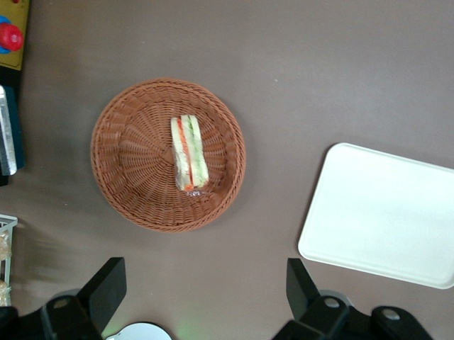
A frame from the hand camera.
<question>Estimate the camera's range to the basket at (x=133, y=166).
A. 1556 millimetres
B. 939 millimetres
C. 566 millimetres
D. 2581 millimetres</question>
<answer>C. 566 millimetres</answer>
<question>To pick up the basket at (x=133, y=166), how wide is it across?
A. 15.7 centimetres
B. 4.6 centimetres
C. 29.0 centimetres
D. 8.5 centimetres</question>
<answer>C. 29.0 centimetres</answer>
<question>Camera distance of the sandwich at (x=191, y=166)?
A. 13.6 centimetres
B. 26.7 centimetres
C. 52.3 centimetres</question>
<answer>C. 52.3 centimetres</answer>
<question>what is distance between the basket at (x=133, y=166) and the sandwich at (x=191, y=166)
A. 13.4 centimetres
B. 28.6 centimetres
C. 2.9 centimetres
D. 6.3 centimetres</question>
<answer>A. 13.4 centimetres</answer>
